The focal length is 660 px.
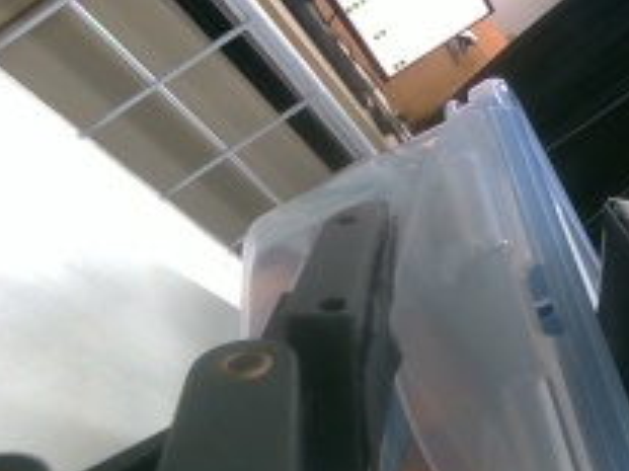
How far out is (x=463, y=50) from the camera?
283.8 centimetres

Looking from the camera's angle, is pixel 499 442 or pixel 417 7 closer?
pixel 499 442

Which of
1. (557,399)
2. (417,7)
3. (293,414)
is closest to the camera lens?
(293,414)

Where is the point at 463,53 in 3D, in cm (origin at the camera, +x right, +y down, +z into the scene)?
(66.1, -80.9, 283.6)

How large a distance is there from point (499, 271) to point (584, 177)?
1287mm

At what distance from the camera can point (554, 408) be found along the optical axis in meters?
0.089

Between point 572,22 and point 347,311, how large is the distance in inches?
76.76

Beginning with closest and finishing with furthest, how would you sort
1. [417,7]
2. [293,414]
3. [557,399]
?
[293,414], [557,399], [417,7]

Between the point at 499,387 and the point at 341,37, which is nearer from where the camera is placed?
the point at 499,387

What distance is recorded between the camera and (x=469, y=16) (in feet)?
5.565

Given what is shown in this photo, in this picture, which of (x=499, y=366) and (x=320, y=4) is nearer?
(x=499, y=366)

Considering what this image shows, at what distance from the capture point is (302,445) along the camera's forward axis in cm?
6.6

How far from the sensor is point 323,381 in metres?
0.082

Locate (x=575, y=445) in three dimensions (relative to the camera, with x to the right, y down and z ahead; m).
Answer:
(0.036, 0.029, 0.087)

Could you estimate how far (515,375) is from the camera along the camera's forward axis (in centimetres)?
9.6

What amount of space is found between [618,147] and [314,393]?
52.41 inches

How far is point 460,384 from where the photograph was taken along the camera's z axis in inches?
4.19

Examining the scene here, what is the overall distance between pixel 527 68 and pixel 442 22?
322 mm

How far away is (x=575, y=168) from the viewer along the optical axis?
126.9 centimetres

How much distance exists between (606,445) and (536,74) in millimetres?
1902

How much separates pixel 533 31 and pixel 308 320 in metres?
1.987

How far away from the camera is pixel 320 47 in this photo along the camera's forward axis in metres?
1.643

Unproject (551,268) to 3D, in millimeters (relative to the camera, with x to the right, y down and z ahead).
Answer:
(38, 5, 101)
